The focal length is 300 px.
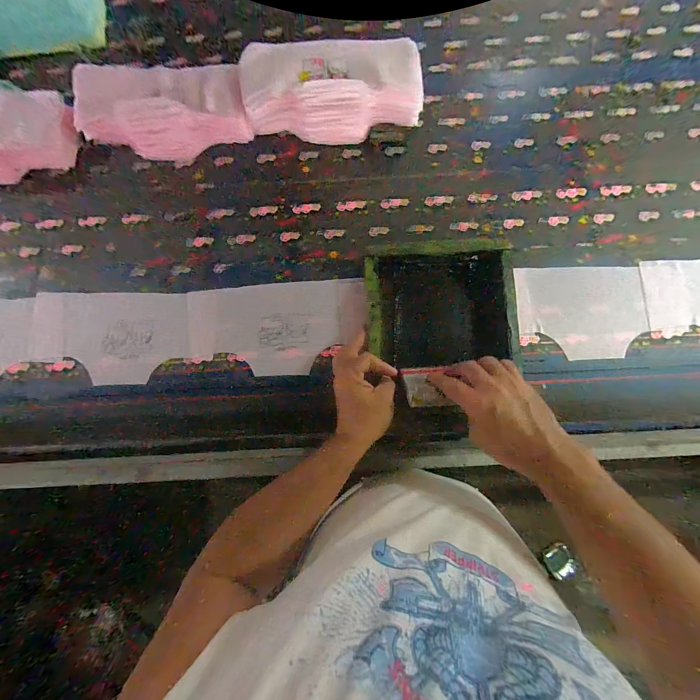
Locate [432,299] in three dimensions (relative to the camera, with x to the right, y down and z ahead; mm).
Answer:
(132, -81, 473)

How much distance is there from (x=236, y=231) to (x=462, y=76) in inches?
20.40

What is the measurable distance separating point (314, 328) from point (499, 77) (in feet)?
1.935

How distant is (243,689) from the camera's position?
0.641 feet

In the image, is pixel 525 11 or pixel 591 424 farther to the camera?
pixel 525 11

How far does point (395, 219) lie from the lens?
1.687 feet

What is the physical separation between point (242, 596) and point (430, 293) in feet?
1.511

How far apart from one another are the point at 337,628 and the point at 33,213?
0.806 metres

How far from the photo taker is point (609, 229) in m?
0.505

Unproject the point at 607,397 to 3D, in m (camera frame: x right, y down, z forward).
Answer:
(0.397, 0.073, 0.456)

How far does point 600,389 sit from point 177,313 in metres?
0.701

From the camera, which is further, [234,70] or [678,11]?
[678,11]

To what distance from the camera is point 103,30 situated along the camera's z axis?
0.601 metres

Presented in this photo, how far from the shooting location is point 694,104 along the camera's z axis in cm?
53.7

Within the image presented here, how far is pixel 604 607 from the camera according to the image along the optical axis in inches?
11.64

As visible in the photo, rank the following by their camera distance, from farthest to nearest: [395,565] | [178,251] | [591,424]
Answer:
[178,251] → [591,424] → [395,565]

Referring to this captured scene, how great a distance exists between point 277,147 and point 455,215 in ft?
1.128

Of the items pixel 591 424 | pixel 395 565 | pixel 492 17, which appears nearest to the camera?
pixel 395 565

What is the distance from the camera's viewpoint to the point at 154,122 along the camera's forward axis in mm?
525

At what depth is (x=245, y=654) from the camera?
0.221 meters

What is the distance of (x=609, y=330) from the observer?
1.571ft

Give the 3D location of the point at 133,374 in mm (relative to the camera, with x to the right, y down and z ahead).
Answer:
(-357, 40, 487)
